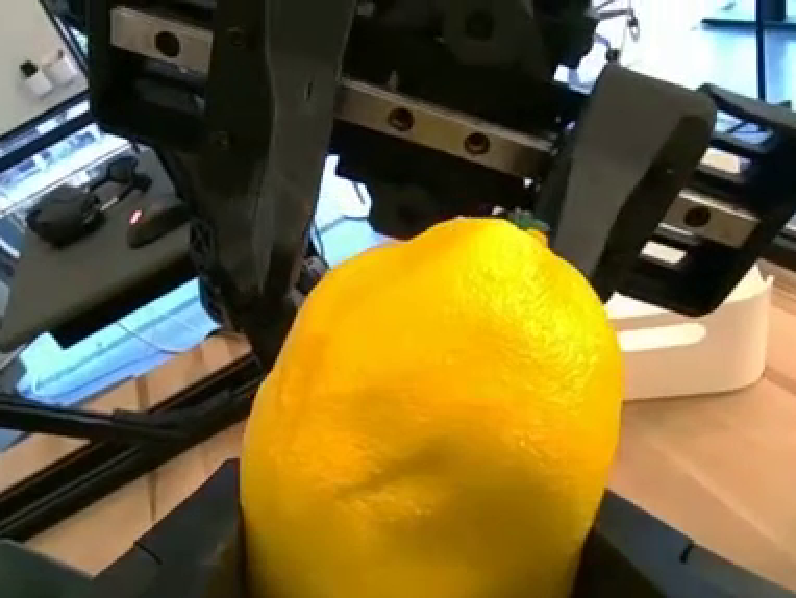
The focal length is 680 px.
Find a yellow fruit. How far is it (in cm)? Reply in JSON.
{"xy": [432, 432], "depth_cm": 7.4}
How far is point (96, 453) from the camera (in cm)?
66.4
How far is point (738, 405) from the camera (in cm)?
43.5
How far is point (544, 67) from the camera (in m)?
0.164
